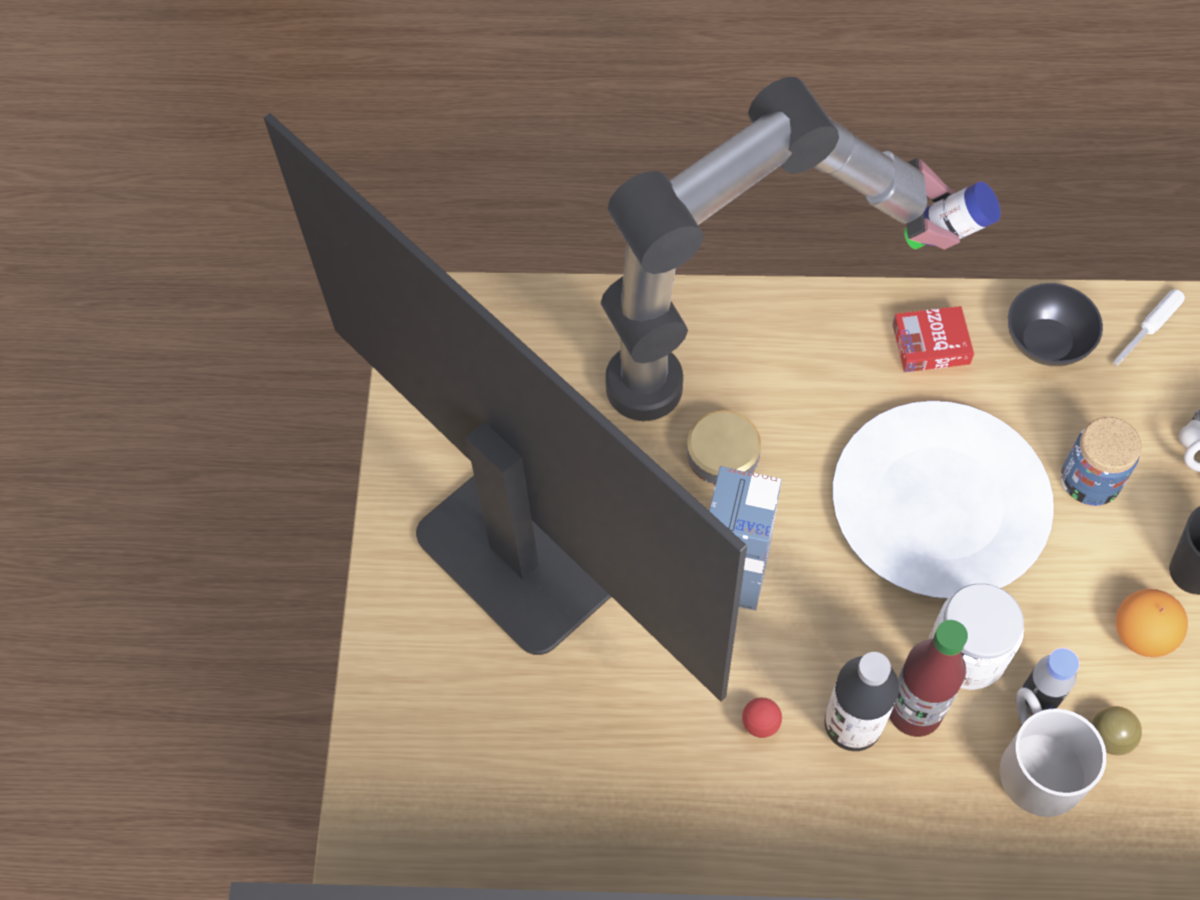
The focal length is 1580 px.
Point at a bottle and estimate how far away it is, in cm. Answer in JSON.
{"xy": [861, 702], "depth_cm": 155.8}
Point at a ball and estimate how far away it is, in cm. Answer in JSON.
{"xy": [1118, 729], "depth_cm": 163.1}
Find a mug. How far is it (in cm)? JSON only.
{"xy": [1051, 759], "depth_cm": 166.5}
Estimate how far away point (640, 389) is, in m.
1.835
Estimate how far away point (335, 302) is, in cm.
170.2
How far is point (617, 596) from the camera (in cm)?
161.2
